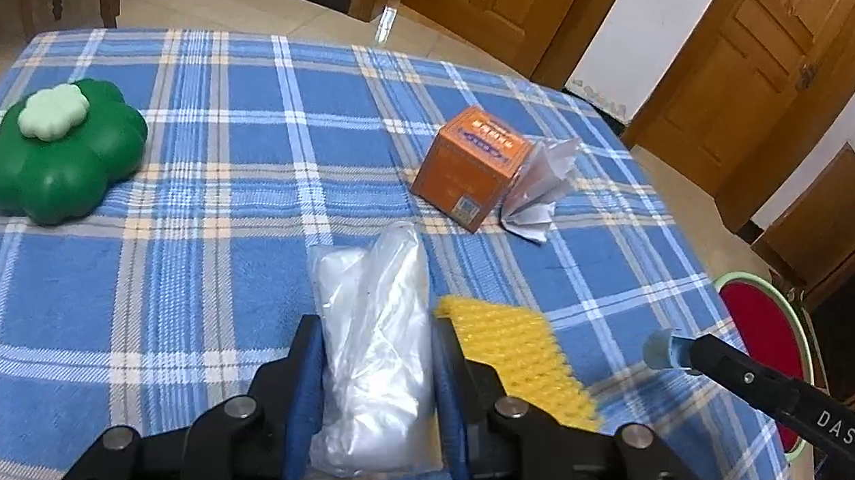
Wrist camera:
- Width of the orange box located at <472, 161> please. Use inches. Roughly is fine. Write numbers in words.
- Two inches
- How far does the camera sit from the blue plaid cloth located at <180, 306>, in inches? Roughly is fine. Write numbers in words.
- Six inches
- Need the farther of the green clover-shaped container located at <59, 180> and the orange box located at <472, 161> from the camera.
- The orange box
